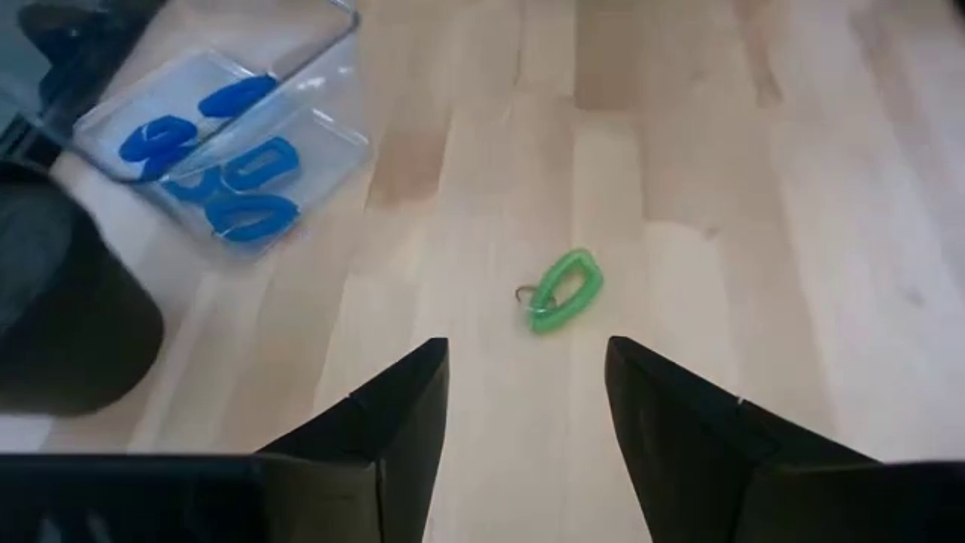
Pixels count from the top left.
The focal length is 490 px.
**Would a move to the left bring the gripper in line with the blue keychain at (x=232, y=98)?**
yes

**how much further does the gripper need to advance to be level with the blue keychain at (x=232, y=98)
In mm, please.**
roughly 304 mm

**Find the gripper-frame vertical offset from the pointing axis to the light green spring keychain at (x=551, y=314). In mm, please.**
70 mm down

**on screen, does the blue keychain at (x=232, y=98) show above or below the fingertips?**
above

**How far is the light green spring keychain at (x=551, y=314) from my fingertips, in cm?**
roughly 19.6 cm

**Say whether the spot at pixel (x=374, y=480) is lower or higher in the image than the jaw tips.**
lower

